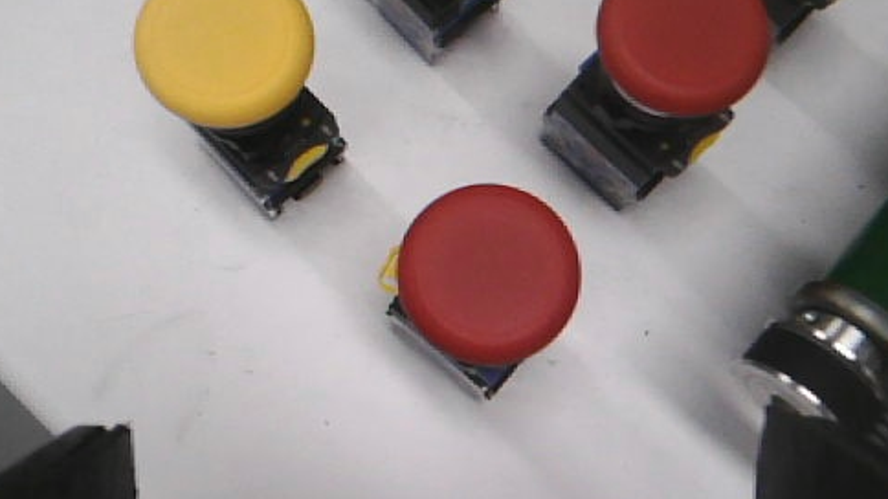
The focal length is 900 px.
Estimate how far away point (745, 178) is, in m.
0.268
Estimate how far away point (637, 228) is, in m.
0.264
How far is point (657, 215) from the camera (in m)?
0.265
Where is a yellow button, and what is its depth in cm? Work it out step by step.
Location: (221, 30)
Edge pixels: (134, 44), (312, 44)
Span in the image = 312 - 134 = 178 px
Actual span ~ 3.7 cm
Distance from the camera = focal length * actual span / span in the image = 900 * 3.7 / 178 = 18.7 cm
